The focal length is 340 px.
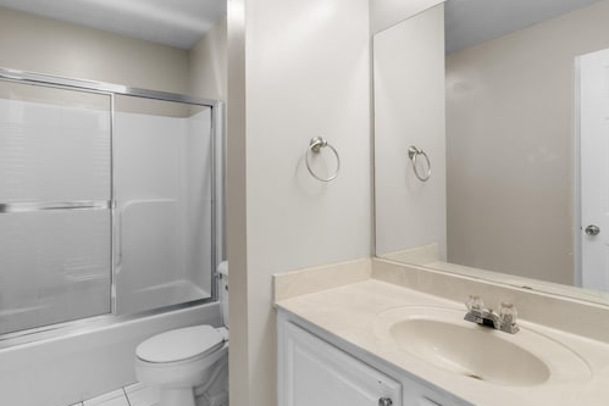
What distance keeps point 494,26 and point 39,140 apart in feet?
8.51

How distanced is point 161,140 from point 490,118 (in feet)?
7.73

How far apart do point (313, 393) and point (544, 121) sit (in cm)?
110

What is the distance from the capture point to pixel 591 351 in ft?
2.83

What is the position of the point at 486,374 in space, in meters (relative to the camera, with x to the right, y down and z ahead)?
(0.51, 0.48, 0.97)

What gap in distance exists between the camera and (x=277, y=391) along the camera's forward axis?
4.13 feet

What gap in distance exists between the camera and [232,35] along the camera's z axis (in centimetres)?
120

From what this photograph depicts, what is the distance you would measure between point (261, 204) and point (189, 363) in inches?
37.8

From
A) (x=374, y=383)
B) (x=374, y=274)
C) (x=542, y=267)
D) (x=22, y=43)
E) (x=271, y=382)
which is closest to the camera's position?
(x=374, y=383)

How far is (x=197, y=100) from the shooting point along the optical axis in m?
2.40

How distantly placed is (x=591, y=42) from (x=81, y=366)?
2.68m

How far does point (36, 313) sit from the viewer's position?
88.8 inches

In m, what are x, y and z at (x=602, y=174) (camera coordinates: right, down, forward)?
(0.82, -0.08, 0.93)

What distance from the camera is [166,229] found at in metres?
2.71

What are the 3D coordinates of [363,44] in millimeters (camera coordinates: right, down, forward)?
(258, -700, 1456)

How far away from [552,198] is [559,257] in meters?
0.18

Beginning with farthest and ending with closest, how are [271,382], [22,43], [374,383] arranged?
1. [22,43]
2. [271,382]
3. [374,383]

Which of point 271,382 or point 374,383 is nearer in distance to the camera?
point 374,383

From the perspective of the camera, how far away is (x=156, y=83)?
9.69 ft

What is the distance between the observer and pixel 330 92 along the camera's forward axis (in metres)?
1.35

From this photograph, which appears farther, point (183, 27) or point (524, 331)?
point (183, 27)

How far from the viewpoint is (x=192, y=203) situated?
8.83 feet

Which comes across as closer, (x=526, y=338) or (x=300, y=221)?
(x=526, y=338)
